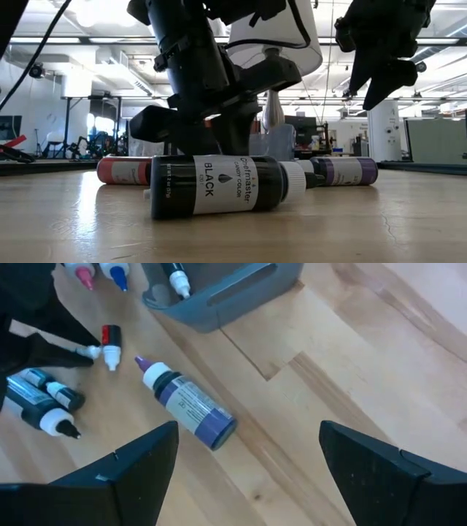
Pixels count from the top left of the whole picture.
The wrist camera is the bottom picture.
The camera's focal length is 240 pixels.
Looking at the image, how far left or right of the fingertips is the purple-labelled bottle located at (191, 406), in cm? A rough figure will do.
5 cm to the left
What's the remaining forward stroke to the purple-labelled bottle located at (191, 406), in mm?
95 mm
